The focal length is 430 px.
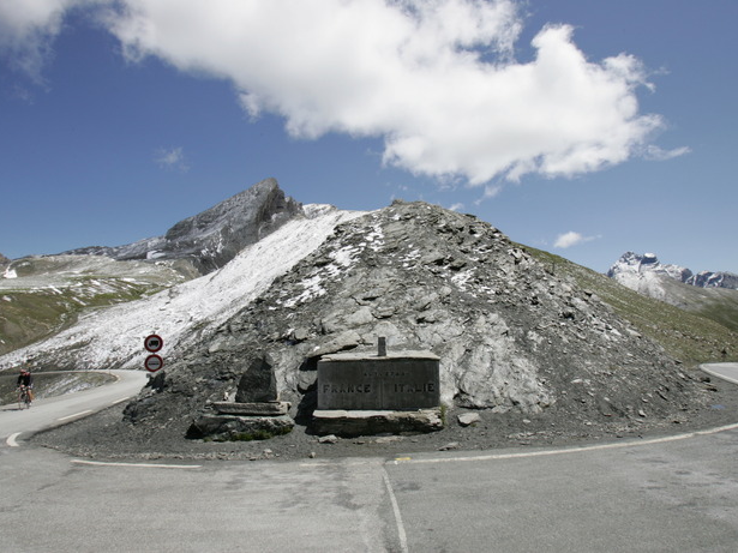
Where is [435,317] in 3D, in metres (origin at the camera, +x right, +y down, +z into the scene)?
(2.69, 1.65, 17.46)

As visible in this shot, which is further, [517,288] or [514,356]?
[517,288]

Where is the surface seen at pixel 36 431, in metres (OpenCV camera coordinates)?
(-12.52, 5.83, 16.20)

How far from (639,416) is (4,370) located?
5837cm

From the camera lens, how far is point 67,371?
132ft

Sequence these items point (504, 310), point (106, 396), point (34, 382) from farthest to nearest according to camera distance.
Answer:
point (34, 382)
point (106, 396)
point (504, 310)

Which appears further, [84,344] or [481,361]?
[84,344]

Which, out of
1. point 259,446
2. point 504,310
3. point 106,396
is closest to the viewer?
point 259,446

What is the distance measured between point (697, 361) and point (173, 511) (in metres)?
48.0

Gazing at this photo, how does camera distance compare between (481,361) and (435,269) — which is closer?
(481,361)

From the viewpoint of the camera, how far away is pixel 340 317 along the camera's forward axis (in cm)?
1806

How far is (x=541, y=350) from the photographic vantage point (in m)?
16.3

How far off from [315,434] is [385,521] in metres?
6.43

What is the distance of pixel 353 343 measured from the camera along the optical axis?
16156mm

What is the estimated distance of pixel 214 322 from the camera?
35.0 metres

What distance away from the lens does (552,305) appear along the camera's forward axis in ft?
65.3

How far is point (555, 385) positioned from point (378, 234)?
13079 millimetres

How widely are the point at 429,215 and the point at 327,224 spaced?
24.5 m

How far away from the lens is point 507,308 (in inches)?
725

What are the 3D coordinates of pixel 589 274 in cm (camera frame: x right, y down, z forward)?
(3894, -44, 7571)

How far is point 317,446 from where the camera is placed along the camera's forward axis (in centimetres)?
1223

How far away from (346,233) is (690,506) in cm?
2094

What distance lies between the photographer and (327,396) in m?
13.9
